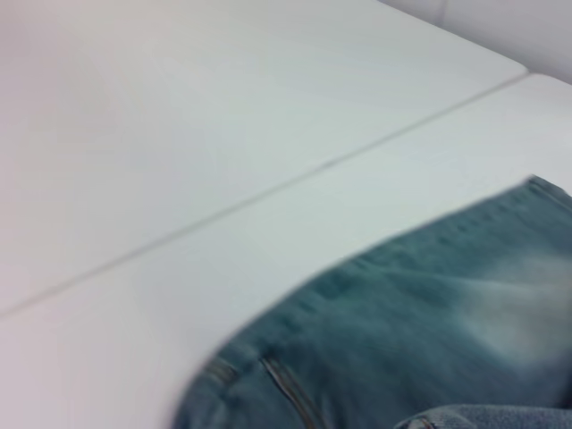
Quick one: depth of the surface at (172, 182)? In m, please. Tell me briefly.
0.484 meters.
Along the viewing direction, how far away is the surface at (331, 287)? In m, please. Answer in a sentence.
Its depth is about 0.408 meters.
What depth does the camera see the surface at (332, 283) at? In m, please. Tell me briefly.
0.411 meters from the camera.
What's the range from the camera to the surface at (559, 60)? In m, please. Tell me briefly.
Around 0.841 meters.
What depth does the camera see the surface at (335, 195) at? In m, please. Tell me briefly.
Roughly 0.506 meters from the viewpoint.
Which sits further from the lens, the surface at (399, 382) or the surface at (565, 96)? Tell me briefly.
Farther: the surface at (565, 96)
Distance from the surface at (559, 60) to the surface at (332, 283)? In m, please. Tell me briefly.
Estimated: 0.648 meters.
